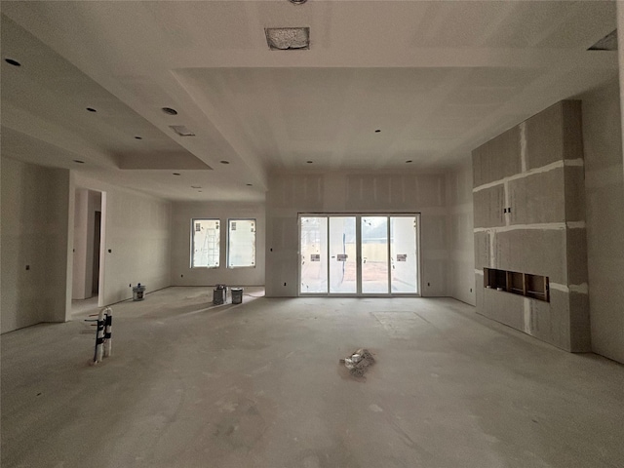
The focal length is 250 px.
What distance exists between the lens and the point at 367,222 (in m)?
6.75

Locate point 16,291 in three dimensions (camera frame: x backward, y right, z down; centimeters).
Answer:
(-423, -496, 96)

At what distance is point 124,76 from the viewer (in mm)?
2172

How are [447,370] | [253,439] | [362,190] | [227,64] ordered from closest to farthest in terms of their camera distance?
[253,439] < [227,64] < [447,370] < [362,190]

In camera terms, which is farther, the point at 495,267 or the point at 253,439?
the point at 495,267

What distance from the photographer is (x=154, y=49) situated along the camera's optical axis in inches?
75.2

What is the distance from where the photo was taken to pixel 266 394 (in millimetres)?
2359

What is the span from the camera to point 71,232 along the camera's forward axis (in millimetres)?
4781

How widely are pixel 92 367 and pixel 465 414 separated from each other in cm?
388

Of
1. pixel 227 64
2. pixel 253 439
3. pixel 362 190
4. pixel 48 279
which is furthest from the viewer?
pixel 362 190

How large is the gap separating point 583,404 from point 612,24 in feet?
10.1

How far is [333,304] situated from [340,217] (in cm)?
228

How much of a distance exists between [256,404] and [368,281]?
4.93m

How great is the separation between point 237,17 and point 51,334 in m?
5.24

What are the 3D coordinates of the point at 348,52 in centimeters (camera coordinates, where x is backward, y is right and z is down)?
(-198, 29, -143)

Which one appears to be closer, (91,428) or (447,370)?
(91,428)

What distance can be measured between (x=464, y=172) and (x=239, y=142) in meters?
5.12

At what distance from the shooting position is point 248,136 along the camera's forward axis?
4.29m

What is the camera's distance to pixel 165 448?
5.73 ft

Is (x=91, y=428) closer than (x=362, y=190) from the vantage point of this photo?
Yes

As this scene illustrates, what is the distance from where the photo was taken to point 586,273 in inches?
128

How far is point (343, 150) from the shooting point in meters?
5.06

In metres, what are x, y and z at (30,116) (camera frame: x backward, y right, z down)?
(-3.27, -3.65, -1.52)
